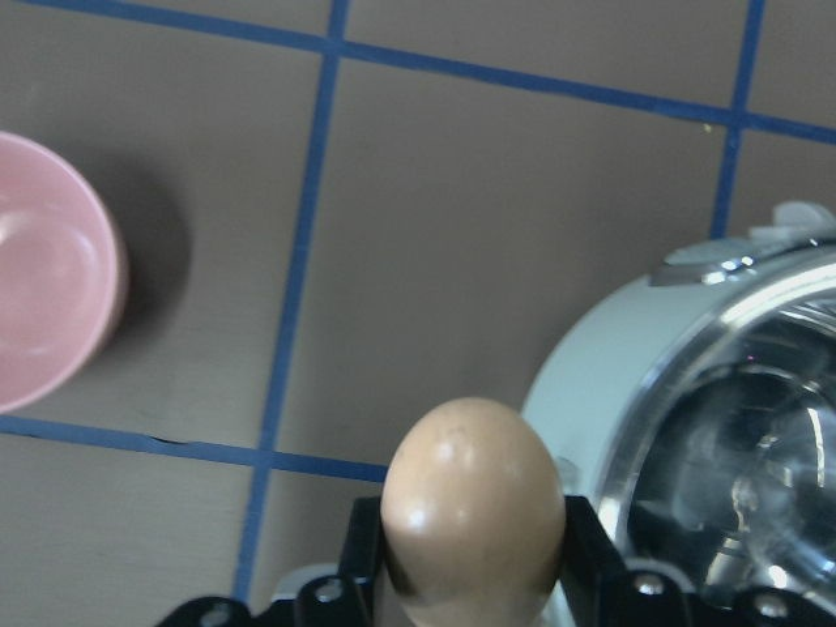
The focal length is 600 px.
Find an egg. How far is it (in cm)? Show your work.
Position in the image: (472, 502)
Edge pixels: (380, 512), (564, 512)
Size in the image = 564 - 380 = 184 px
Actual size ≈ 4.3 cm
Distance = focal length · actual size / size in the image = 600 · 4.3 / 184 = 14.0 cm
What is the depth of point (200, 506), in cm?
34.1
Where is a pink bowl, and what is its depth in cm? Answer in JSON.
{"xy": [62, 251], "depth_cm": 32.8}
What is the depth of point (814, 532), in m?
0.31
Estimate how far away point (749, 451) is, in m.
0.31
